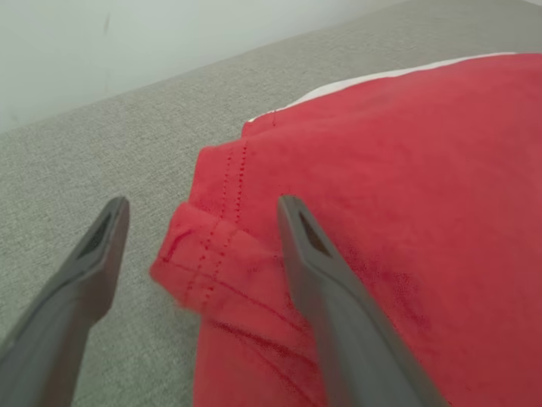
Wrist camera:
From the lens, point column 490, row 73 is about 18 cm away.
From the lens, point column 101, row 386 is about 11 cm away.
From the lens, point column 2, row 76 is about 32 cm away.
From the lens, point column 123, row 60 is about 39 cm away.
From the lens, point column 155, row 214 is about 16 cm away.
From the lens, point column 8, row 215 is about 15 cm away.
